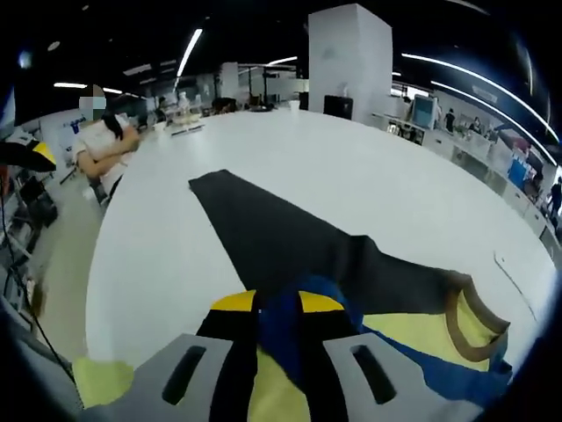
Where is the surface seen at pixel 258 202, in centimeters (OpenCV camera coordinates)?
(-2.9, -1.3, 27.8)

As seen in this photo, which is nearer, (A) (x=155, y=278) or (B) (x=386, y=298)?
(B) (x=386, y=298)

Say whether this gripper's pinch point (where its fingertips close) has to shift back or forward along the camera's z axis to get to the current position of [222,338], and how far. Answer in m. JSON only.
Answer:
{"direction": "back", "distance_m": 0.068}

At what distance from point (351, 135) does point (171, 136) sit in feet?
2.691

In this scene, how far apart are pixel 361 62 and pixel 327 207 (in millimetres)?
2692

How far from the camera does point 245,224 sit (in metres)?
0.240

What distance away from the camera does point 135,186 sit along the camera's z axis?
1.133 feet

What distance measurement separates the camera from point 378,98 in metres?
2.141

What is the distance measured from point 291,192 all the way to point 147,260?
240mm

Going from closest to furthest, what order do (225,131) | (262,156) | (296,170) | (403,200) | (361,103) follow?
(403,200)
(296,170)
(262,156)
(225,131)
(361,103)

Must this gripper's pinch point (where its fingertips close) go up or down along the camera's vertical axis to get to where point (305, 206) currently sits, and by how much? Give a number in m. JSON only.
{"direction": "up", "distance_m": 0.063}

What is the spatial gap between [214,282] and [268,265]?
0.193 feet

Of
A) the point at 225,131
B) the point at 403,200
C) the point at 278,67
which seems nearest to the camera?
the point at 403,200

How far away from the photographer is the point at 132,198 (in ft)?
1.001

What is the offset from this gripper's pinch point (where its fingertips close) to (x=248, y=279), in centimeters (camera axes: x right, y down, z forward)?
(-4.0, 1.2, 4.7)

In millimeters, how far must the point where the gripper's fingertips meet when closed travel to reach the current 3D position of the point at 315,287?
41

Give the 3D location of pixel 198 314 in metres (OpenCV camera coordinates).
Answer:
(-0.073, 0.095, 0.141)

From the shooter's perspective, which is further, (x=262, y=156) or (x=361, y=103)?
(x=361, y=103)

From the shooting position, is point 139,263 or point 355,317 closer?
point 355,317

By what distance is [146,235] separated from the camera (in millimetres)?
220

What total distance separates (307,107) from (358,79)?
1246mm

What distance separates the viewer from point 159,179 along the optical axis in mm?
365

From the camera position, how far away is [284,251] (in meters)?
0.203

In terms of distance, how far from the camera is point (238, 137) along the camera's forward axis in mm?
605

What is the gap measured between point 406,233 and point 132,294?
36.1 cm

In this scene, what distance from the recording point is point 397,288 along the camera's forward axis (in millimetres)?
151

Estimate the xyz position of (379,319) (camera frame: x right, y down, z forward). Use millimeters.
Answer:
(92, 98, 129)
